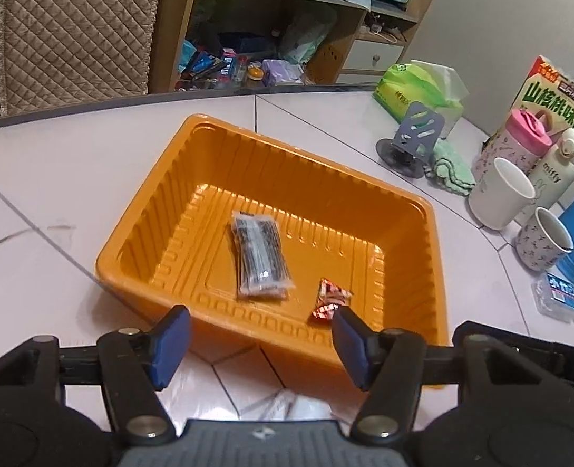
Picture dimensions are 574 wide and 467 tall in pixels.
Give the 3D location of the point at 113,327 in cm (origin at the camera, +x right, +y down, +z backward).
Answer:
(-13.6, 7.5, -28.2)

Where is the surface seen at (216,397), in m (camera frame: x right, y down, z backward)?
(-0.052, 0.125, -0.278)

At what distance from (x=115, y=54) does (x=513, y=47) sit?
1.223 meters

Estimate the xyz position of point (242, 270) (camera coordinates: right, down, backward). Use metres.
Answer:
(-0.039, 0.032, -0.338)

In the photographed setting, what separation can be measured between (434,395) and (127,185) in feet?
1.218

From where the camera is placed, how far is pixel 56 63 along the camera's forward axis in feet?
2.699

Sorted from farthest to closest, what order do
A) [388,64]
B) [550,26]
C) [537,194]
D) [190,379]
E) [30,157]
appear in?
[388,64], [550,26], [537,194], [30,157], [190,379]

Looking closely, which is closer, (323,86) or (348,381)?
(348,381)

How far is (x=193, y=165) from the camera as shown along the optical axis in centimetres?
38.2

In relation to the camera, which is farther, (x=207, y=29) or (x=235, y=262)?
(x=207, y=29)

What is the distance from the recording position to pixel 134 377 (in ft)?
0.247

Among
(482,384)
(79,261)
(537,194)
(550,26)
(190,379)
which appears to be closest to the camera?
(482,384)

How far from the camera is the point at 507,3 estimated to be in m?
0.973

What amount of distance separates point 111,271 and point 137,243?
0.153 ft

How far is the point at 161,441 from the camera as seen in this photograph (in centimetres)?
5.7

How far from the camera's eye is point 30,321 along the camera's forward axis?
10.07 inches

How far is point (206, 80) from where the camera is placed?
1.042 metres

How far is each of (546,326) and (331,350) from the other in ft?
1.306

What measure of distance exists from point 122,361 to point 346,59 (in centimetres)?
130.5

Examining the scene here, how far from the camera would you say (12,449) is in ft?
0.147

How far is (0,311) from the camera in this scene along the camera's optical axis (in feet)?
0.816

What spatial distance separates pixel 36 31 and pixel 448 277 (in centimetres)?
101.7
